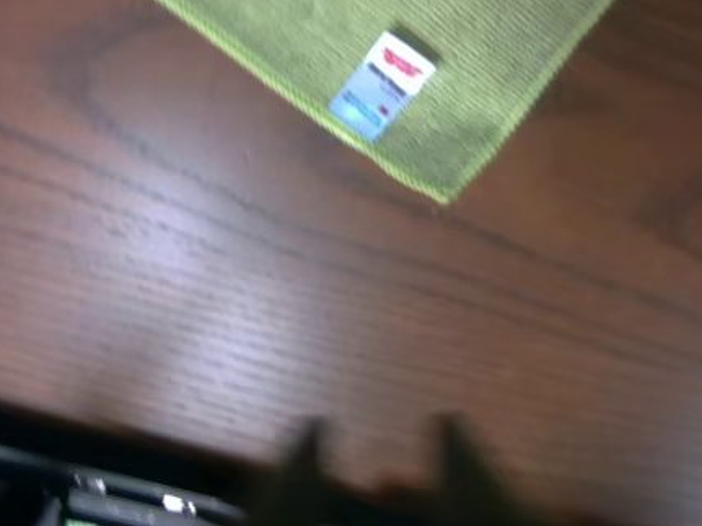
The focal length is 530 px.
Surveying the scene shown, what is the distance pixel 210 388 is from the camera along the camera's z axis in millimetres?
245

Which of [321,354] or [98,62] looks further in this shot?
[321,354]

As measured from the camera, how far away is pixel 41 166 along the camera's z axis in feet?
0.707

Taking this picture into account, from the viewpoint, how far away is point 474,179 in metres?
0.205

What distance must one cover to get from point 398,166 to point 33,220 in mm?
153

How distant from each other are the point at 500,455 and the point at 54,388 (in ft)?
0.691

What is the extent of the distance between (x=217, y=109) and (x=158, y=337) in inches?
4.09

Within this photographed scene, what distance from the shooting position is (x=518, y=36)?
0.605 feet

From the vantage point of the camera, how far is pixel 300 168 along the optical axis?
20.8cm

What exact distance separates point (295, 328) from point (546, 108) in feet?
0.444

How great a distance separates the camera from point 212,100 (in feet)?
0.663

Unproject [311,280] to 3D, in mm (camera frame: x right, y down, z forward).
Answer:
(-16, 7, 224)

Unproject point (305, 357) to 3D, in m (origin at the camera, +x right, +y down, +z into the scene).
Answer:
(-0.020, 0.042, 0.236)

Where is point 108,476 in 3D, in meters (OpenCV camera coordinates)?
(-0.111, 0.098, 0.246)

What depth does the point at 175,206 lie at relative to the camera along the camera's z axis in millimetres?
217

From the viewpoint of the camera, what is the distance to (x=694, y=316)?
217 mm

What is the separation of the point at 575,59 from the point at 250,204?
0.444 ft

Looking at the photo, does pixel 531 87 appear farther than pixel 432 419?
No

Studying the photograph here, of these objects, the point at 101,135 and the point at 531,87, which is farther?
the point at 101,135

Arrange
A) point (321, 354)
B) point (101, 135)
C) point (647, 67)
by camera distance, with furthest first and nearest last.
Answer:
1. point (321, 354)
2. point (101, 135)
3. point (647, 67)

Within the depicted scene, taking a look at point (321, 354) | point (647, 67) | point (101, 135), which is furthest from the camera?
point (321, 354)

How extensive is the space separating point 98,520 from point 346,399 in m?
0.131

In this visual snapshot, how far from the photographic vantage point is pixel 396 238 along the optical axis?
0.705ft
